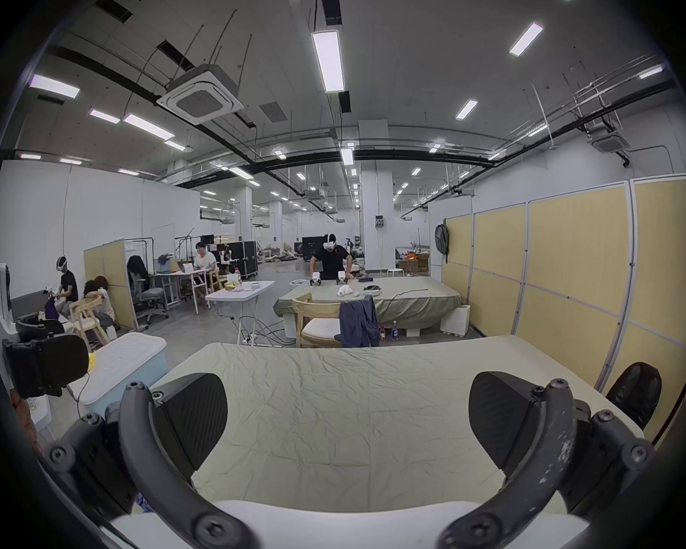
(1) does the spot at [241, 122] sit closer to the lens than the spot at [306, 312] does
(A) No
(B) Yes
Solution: (A) No
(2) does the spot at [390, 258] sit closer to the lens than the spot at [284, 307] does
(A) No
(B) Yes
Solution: (A) No
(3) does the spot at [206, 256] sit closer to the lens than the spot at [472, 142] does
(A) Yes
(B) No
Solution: (A) Yes
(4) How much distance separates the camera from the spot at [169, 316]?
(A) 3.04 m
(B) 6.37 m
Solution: (A) 3.04 m
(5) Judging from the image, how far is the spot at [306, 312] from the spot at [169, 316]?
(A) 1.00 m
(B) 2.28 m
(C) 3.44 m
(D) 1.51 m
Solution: (C) 3.44 m
